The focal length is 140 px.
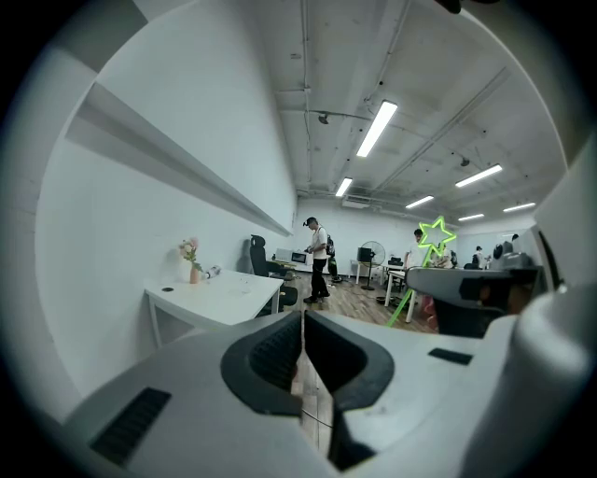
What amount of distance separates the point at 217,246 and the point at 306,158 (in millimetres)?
3001

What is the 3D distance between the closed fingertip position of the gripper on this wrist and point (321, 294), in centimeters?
308.2

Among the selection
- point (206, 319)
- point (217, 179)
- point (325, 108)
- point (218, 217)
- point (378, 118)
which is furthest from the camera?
point (325, 108)

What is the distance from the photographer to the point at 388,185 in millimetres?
4373

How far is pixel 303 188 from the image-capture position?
4964mm

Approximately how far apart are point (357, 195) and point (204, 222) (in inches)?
196.75

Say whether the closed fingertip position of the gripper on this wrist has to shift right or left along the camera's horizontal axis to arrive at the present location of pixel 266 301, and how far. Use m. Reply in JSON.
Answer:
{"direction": "left", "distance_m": 0.202}

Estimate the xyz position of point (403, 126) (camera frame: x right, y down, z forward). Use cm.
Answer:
(180.9, -198.0, 173.9)

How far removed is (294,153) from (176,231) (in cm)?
310.9

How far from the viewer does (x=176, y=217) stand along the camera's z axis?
2.292ft

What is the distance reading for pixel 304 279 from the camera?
14.708ft

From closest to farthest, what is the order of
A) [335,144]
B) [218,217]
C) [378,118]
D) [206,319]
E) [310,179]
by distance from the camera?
[206,319], [218,217], [378,118], [335,144], [310,179]

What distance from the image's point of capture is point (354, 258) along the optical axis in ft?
17.681

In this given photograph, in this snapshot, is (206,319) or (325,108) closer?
(206,319)

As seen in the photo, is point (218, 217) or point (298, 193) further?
point (298, 193)

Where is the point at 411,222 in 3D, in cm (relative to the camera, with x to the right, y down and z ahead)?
(495.5, -73.7, 528.9)

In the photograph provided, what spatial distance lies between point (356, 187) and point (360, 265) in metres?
2.933

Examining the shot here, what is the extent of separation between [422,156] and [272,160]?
354.5 centimetres

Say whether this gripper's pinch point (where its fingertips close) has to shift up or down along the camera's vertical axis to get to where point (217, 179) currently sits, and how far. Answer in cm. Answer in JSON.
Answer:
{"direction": "up", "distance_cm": 48.9}

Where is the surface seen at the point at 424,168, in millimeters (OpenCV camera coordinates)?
(3508, -1994, 2946)

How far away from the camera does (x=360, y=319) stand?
2010 mm

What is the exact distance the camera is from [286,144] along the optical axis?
8.861 feet

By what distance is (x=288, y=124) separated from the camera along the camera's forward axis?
2142 mm

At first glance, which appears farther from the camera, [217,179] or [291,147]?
[291,147]

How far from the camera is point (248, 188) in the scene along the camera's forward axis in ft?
4.389

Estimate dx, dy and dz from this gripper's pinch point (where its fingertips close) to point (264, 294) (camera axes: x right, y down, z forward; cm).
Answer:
(-23.1, 29.3, 72.3)

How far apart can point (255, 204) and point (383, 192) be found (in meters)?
5.347
